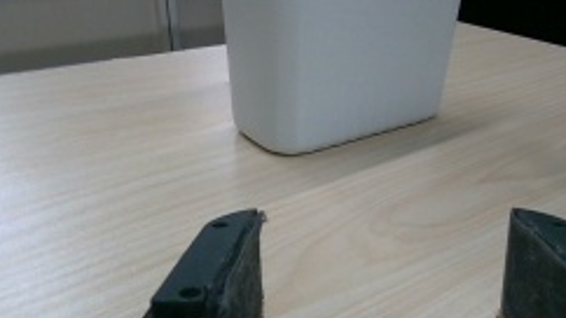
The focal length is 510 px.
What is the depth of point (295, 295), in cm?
19.6
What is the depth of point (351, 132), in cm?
31.2
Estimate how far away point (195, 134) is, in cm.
31.8
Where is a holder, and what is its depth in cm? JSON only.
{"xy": [342, 36], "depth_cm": 27.2}
